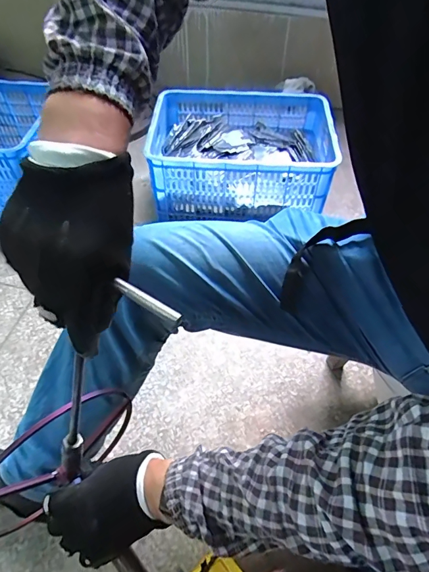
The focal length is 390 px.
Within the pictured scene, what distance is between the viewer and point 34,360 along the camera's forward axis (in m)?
0.859

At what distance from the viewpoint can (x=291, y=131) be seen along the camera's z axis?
3.609ft

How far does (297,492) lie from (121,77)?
33.8cm

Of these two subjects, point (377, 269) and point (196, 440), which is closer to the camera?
point (377, 269)

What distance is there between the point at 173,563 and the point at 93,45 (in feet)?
2.398

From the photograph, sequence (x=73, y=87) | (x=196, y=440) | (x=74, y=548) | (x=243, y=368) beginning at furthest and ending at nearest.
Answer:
(x=243, y=368)
(x=196, y=440)
(x=74, y=548)
(x=73, y=87)

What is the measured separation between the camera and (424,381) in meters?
0.431

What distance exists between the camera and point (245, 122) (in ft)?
3.533

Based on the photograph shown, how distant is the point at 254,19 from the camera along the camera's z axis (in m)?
1.205

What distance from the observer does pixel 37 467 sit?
1.941 feet

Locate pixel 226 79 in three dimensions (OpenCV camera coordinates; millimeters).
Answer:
(40, -676, 1274)

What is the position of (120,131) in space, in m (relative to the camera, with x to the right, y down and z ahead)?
(-0.071, -0.117, 0.294)

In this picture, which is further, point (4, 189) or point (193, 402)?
point (4, 189)

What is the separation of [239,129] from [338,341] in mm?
754

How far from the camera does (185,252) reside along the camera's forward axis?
500 millimetres

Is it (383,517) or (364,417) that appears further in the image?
(364,417)

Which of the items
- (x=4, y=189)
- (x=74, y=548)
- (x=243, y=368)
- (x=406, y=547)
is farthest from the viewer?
(x=4, y=189)

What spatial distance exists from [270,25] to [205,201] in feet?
2.261

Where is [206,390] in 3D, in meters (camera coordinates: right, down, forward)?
(-0.017, 0.221, 0.825)

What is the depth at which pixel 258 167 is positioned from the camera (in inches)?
34.95

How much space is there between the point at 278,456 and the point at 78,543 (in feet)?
0.860

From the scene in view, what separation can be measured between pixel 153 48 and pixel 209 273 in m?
0.256

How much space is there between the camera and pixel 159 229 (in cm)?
51.0
